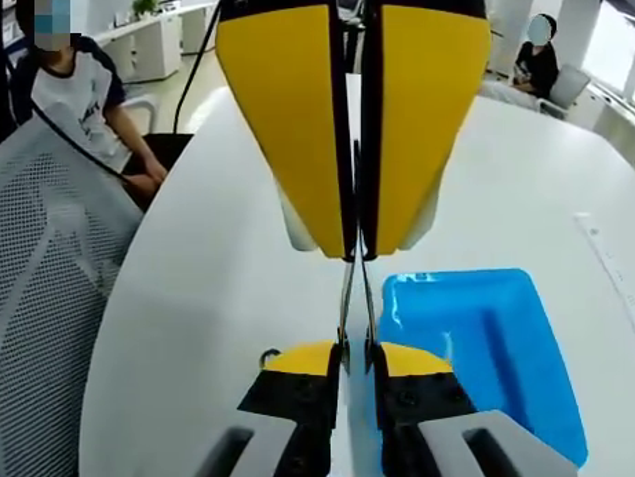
Query: Quick one: depth of point (232, 378)? A rough figure will do.
Result: 18 cm
Query: what's the gap in depth from point (211, 379) to point (537, 145)
A rough figure will do.
Result: 27 cm
Query: Depth reading at point (400, 313)? A rough figure will do.
Result: 21 cm
Query: Is point (535, 192) farther from the camera than point (340, 149)?
Result: yes
Query: How far from the camera would you say point (511, 195) is? A rough figure will do.
Result: 33 cm
Query: Any idea how far point (535, 192) is from point (211, 379)? A rough figure will do.
Result: 46 cm
Query: Straight-line distance, point (232, 378) to point (537, 145)? A rough figure will do.
Result: 64 cm
